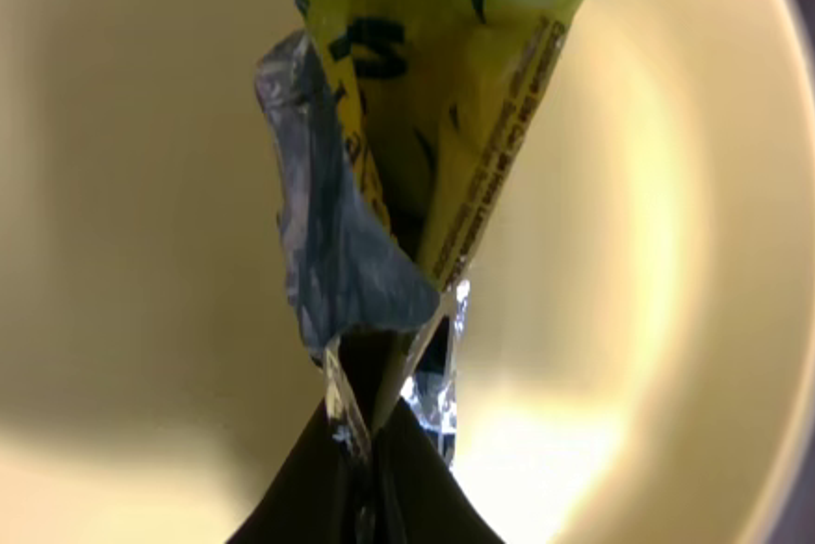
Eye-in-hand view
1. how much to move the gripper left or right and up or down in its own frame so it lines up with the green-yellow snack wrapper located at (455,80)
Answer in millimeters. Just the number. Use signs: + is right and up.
+14, +53
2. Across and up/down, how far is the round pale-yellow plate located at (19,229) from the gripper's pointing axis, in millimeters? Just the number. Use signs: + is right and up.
-55, +26
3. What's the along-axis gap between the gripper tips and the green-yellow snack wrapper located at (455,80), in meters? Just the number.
0.008
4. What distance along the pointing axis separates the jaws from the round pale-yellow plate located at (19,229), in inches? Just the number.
0.7
